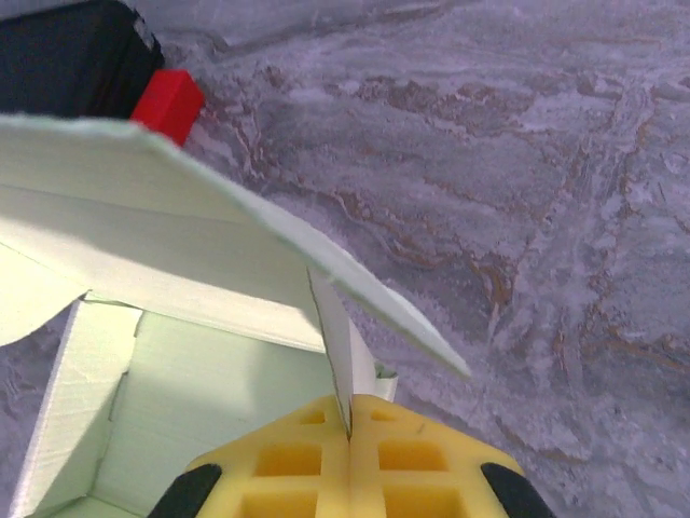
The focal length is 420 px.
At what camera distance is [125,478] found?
0.206m

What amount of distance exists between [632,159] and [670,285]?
7.8 centimetres

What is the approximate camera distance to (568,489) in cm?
17.8

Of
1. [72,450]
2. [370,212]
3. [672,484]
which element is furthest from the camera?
[370,212]

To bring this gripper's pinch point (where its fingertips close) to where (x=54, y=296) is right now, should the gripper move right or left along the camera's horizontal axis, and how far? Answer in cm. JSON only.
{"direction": "left", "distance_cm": 11.5}

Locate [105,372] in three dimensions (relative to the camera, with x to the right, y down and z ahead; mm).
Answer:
(-118, 56, 205)

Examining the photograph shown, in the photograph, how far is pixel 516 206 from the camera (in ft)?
0.791

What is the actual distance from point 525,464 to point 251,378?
13.0 cm

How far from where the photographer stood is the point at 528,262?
225 millimetres

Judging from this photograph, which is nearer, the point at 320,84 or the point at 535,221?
the point at 535,221

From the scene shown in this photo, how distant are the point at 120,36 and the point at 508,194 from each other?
1.006 ft

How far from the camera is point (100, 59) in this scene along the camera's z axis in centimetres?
30.0

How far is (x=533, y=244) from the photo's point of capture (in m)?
0.229

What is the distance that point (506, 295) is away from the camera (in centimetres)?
22.0

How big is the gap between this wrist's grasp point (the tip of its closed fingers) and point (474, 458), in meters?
0.035

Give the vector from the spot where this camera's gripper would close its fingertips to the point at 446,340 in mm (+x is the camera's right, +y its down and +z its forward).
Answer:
(51, 6, 124)

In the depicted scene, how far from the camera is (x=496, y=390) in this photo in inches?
7.94

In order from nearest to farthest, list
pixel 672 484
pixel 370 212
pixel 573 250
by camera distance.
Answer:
pixel 672 484 → pixel 573 250 → pixel 370 212

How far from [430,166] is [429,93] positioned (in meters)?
0.064

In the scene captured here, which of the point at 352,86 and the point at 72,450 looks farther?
the point at 352,86

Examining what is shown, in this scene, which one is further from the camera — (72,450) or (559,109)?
(559,109)

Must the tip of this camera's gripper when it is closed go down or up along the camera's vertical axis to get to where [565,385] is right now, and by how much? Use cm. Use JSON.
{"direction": "down", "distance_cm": 2.4}

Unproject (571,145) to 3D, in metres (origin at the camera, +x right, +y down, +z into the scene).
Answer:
(0.135, -0.069, 0.250)

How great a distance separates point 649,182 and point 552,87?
0.088 m

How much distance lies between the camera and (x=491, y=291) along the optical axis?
223 mm

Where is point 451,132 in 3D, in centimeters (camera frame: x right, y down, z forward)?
(6.9, -8.3, 27.5)
